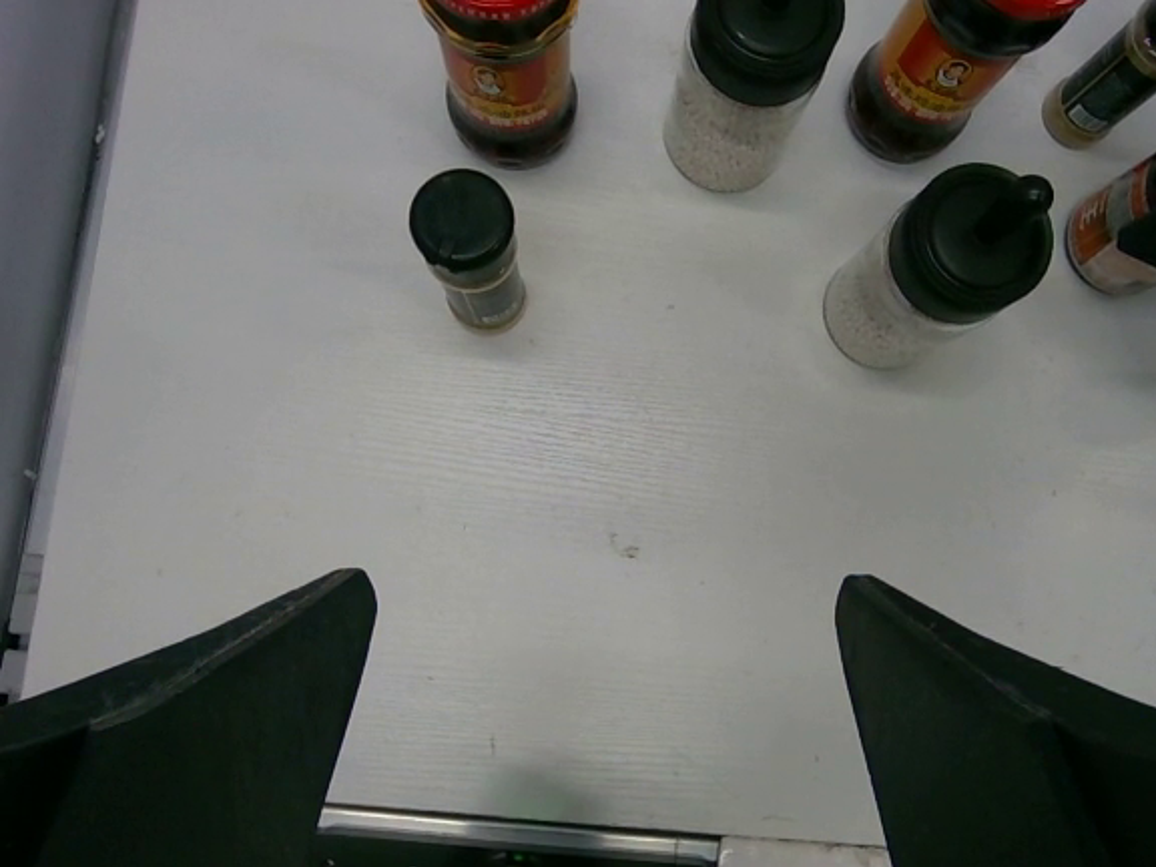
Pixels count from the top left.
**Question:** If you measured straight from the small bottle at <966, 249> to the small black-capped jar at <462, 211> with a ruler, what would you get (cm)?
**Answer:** Approx. 19.7 centimeters

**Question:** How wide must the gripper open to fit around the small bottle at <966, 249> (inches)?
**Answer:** Approx. 2.2 inches

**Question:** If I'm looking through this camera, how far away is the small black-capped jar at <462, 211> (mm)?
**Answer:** Approx. 298 millimeters

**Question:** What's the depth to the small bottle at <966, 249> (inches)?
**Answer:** Approx. 12.1 inches

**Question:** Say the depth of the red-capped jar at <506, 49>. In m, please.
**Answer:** Approx. 0.301 meters

